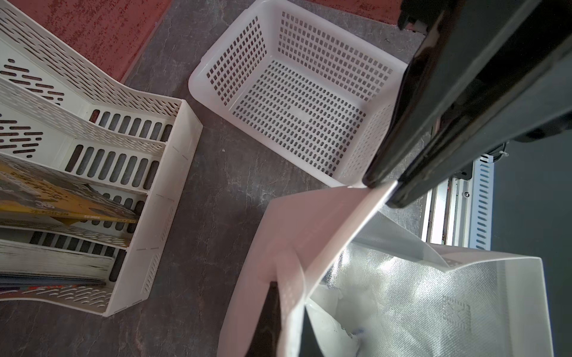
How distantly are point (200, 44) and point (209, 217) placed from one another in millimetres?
401

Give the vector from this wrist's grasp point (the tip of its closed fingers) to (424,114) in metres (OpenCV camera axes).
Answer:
(0.051, -0.072, -0.022)

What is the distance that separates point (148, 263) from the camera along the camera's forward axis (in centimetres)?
33.7

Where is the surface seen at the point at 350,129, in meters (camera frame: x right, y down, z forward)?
(0.149, -0.099, 0.447)

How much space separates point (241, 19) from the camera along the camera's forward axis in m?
0.38

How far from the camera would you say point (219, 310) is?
35.1cm

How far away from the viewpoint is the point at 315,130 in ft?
1.44

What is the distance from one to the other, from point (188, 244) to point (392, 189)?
0.39 metres

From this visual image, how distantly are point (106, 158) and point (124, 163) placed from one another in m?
0.04

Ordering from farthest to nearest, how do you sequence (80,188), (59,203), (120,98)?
(120,98) → (80,188) → (59,203)

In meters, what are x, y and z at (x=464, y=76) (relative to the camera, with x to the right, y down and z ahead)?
(0.060, -0.031, 0.067)

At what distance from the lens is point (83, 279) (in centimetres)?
31.0

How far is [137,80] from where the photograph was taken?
46.6 centimetres

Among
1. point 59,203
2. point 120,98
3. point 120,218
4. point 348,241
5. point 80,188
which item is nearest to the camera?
point 348,241

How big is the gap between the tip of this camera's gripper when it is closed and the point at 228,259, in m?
0.31

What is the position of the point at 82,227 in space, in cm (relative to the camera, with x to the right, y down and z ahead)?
(-36.9, 8.7, 36.8)

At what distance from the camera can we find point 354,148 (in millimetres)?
420

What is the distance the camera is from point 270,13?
0.41m

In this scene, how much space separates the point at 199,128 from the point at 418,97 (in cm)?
42.5

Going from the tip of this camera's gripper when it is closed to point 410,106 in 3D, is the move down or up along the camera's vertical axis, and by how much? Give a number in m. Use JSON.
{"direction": "up", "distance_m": 0.076}

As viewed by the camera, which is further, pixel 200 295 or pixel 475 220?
pixel 475 220

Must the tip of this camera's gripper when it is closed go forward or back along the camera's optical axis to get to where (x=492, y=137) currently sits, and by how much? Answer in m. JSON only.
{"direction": "back", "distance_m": 0.028}

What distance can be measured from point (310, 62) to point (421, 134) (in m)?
0.44

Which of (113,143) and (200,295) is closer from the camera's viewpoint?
(200,295)

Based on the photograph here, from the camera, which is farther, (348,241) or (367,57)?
(367,57)

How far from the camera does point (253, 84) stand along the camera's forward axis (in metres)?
0.47

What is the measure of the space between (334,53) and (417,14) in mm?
345
